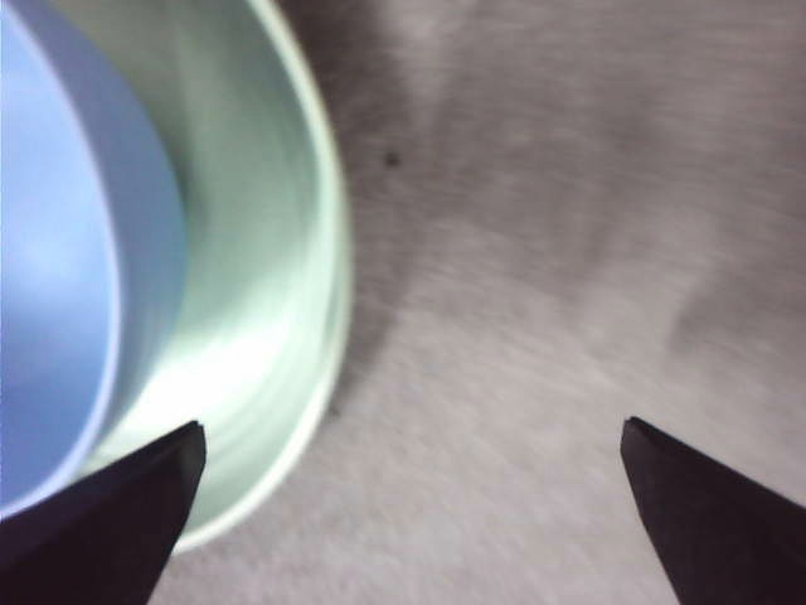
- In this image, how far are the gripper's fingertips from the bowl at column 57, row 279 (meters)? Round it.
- 0.13 m
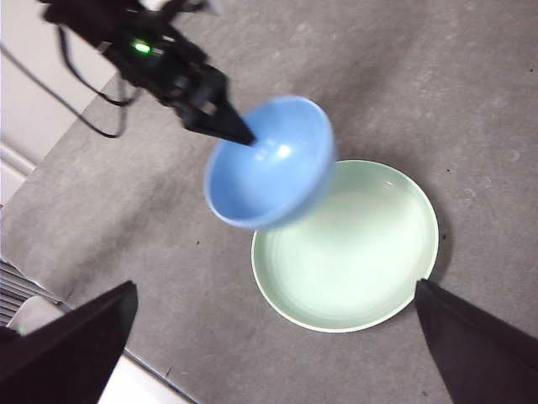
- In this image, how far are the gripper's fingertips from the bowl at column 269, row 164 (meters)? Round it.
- 0.30 m
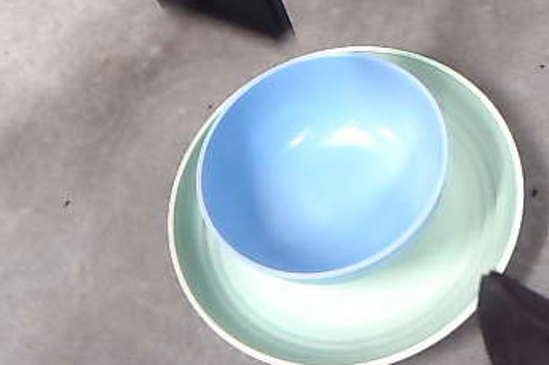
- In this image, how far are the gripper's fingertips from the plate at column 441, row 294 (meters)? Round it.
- 0.28 m
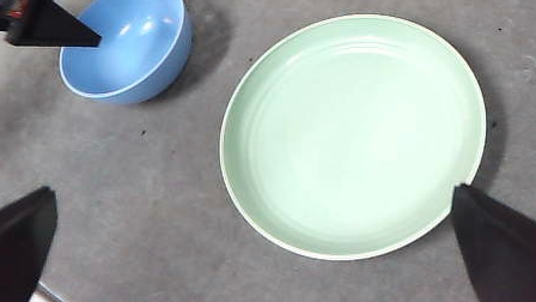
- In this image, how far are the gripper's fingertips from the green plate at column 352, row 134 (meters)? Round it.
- 0.30 m
